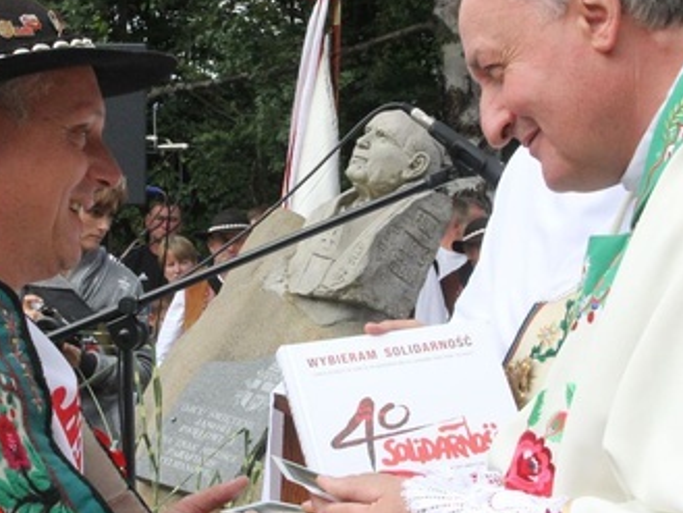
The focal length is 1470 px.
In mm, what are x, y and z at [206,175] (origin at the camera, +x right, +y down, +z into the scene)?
(-1580, -947, 17099)

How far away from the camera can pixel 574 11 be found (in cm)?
222

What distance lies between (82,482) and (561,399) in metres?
0.70

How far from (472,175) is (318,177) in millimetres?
4946

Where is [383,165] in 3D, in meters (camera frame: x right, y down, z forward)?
(0.17, -0.37, 5.95)

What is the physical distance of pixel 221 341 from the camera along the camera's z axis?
630 cm

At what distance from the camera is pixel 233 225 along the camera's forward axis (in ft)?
33.2

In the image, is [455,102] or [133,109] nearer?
[133,109]

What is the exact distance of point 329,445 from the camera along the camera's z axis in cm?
268

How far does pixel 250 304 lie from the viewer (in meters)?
6.41

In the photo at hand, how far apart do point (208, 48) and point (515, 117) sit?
45.7 ft

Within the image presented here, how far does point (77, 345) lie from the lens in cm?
520

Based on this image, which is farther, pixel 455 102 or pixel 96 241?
pixel 455 102

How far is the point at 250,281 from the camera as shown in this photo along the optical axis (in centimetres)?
664

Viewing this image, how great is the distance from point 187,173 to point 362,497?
52.2 ft

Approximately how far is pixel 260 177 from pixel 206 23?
9.06 ft

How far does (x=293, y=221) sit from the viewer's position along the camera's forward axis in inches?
278

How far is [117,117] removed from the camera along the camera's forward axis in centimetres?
509

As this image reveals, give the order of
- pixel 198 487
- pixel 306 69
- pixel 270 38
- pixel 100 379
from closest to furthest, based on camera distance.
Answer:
pixel 198 487 → pixel 100 379 → pixel 306 69 → pixel 270 38

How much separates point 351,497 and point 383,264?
3.94m

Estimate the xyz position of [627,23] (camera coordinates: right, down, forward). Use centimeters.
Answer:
(42, -35, 221)

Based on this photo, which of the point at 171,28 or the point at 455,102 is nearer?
the point at 455,102

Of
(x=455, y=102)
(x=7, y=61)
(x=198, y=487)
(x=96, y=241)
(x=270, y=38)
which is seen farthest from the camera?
(x=270, y=38)
